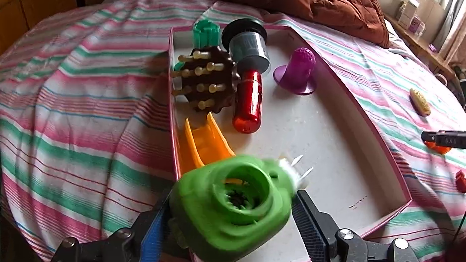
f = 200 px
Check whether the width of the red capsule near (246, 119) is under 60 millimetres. Yes
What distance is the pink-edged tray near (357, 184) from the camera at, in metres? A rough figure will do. 0.17 metres
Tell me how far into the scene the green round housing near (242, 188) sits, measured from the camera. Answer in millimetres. 100 millimetres
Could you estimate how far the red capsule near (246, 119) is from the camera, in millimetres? 173 millimetres
